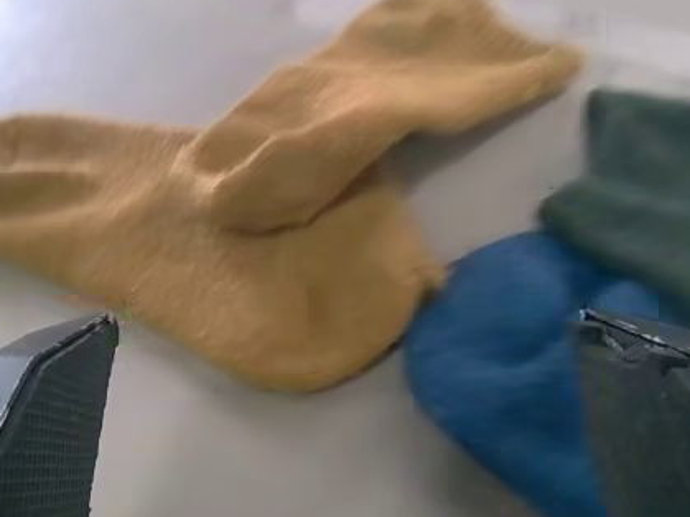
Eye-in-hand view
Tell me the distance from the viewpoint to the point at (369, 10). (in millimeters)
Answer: 271 mm.
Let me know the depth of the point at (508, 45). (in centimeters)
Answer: The point at (508, 45) sits about 24.2 cm away.
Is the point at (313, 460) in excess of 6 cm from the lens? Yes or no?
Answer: yes
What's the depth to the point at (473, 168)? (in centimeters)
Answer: Approximately 21.2 cm.
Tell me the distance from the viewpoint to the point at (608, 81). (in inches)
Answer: Depth: 9.6 in.
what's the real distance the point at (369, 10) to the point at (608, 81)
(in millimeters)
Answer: Looks like 97 mm.
